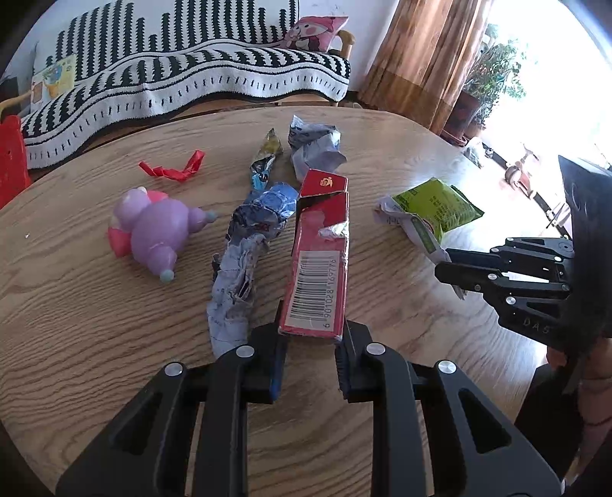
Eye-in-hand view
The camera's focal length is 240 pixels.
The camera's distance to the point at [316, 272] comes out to 9.3 cm.
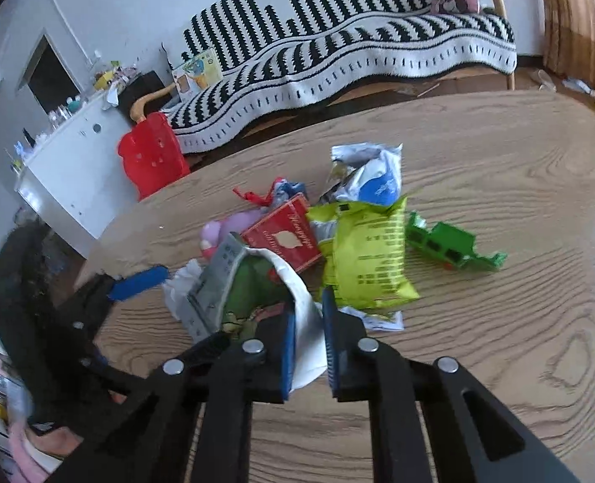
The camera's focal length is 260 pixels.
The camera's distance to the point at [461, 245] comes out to 14.5 cm.
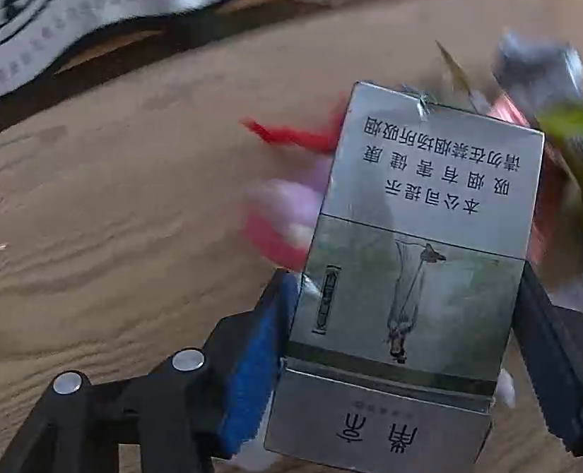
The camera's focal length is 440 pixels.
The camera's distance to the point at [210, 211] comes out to 23.1 cm.
